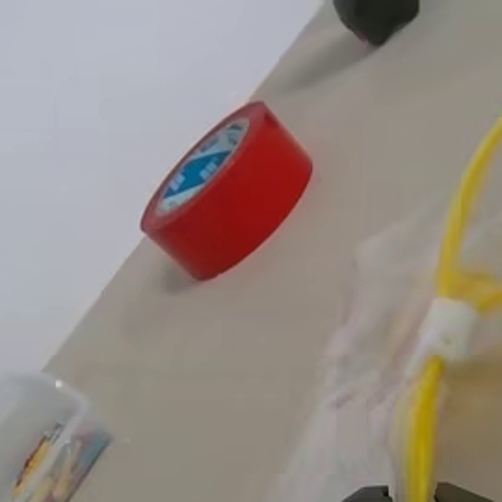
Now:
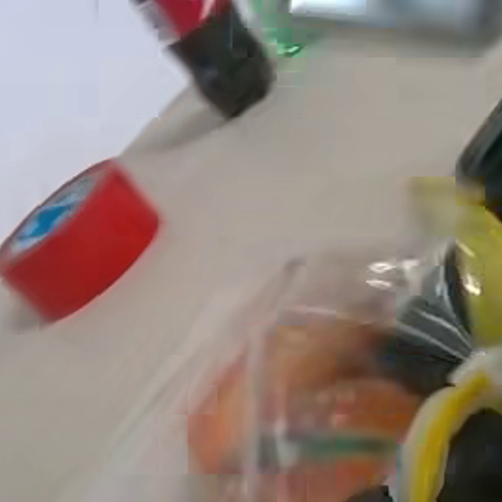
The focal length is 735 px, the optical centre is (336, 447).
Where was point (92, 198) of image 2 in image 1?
[239, 149]
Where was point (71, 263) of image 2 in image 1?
[222, 219]
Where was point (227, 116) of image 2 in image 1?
[372, 44]
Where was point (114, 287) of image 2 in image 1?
[266, 242]
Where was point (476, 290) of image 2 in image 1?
moved
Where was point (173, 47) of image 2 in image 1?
out of view
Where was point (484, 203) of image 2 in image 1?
moved
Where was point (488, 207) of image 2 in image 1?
moved
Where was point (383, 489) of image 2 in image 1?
on the gripper
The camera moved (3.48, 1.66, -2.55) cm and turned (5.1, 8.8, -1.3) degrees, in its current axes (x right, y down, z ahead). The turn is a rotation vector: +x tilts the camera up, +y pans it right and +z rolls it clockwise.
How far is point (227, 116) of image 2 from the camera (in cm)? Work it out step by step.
In image 1: (372, 44)
Lens distortion: too large to triangulate
Estimated depth ≈ 58.8 cm
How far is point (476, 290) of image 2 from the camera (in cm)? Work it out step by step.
In image 1: it moved, so can't triangulate
Estimated depth ≈ 11.7 cm
